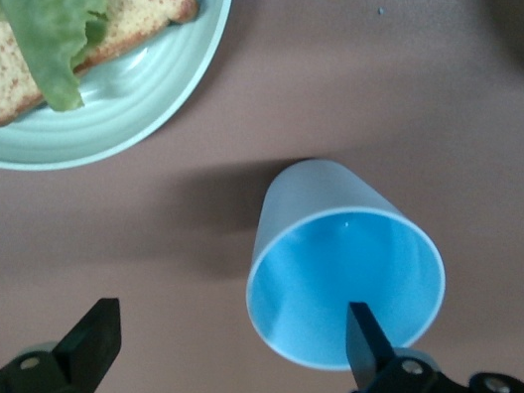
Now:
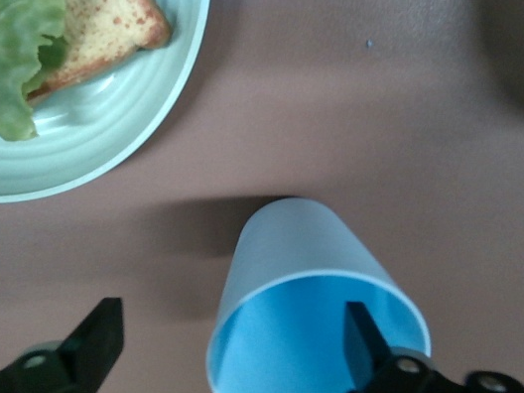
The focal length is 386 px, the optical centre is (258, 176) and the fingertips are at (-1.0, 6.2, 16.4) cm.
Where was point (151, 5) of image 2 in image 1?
out of view
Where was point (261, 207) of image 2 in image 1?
[283, 169]
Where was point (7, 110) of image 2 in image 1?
[57, 82]
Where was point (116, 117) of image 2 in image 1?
[150, 89]
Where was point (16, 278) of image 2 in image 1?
[61, 244]
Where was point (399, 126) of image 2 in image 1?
[411, 88]
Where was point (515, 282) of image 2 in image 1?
[523, 235]
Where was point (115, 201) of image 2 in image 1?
[149, 169]
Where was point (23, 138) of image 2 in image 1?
[70, 108]
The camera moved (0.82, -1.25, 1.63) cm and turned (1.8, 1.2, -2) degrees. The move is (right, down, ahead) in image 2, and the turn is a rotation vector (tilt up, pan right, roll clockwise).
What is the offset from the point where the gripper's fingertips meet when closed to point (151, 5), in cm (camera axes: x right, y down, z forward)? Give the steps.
Match in image 1: out of view, so can't triangulate
Depth by eye ≈ 14.6 cm
Right of the camera = (x − centre x) × depth / focal length = (151 − 258) × 14.6 / 386 = -4.0 cm
Down from the camera = (y − centre y) × depth / focal length = (5 − 176) × 14.6 / 386 = -6.5 cm
From the fingertips = (right, down, depth) − fingertips = (-4.0, -6.5, 14.6) − (-1.0, 6.2, 16.4) = (-3.0, -12.7, -1.8) cm
Is that point where the fingertips would close? no
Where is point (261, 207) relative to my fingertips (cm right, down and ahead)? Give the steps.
Match in image 1: (283, 169)
Lens distortion: small
Corrected for the turn = (283, 169) rotated by (-1.8, -1.2, 2) degrees = (275, 182)
Disparity in y = 182 − 207 = -25 px
Pixels from centre = 182 − 176 = 6 px
Depth = (focal length × move down − pixels from centre × move ahead) / disparity = (386 × (-1.25) − 6 × 1.63) / (-25) = (-482.5 − 9.78) / (-25) = -492.28 / (-25) = 19.7 cm
Right of the camera = (x − centre x) × depth / focal length = (261 − 258) × 19.7 / 386 = 0.2 cm
Down from the camera = (y − centre y) × depth / focal length = (207 − 176) × 19.7 / 386 = 1.6 cm
From the fingertips = (right, down, depth) − fingertips = (0.2, 1.6, 19.7) − (-1.0, 6.2, 16.4) = (1.2, -4.6, 3.3) cm
Is that point where the fingertips would close? no
